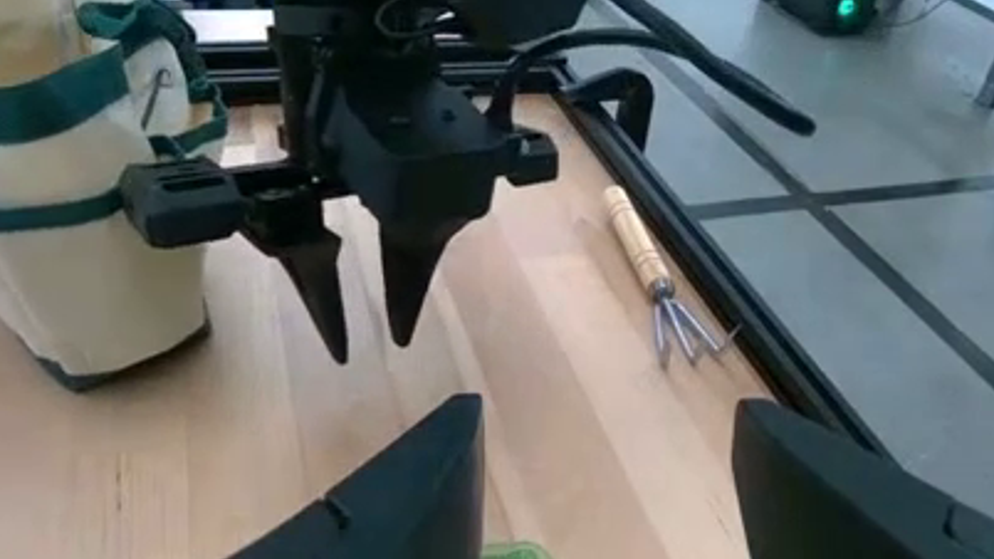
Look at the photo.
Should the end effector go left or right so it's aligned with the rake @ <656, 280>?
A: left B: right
B
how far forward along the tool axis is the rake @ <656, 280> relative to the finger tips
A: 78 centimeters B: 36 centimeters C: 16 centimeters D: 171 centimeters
B
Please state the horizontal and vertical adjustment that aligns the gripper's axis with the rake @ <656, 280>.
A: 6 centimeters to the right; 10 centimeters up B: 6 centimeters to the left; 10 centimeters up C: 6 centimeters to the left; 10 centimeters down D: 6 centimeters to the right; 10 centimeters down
D
